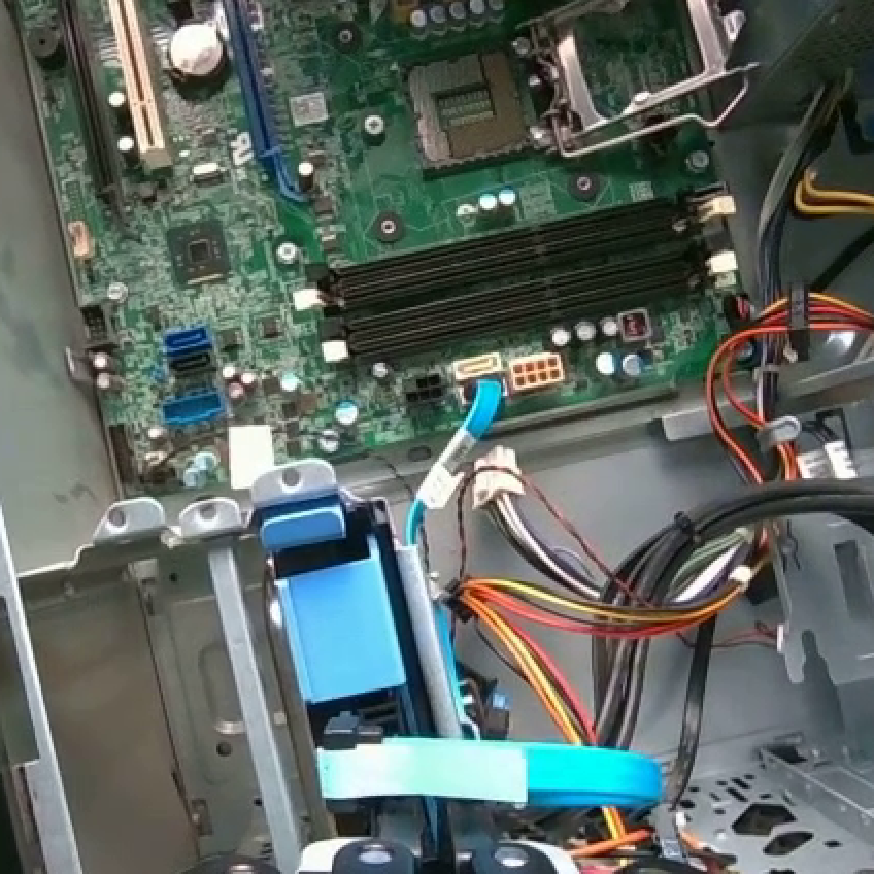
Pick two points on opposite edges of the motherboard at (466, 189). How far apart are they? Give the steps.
Physical size ≈ 24.5 cm
Endpoints: (70, 252), (709, 152)
Size in the image = √((709 − 70)² + (252 − 152)²) = 647 px
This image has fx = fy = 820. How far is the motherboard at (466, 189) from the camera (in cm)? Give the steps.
Depth = focal length × physical size / size in the image = 820 × 24.5 / 647 = 31.1 cm
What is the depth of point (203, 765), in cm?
32.0
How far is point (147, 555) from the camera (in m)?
0.219
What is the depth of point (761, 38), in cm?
27.4
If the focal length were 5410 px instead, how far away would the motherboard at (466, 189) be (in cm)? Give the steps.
Depth = focal length × physical size / size in the image = 5410 × 24.5 / 647 = 204.9 cm
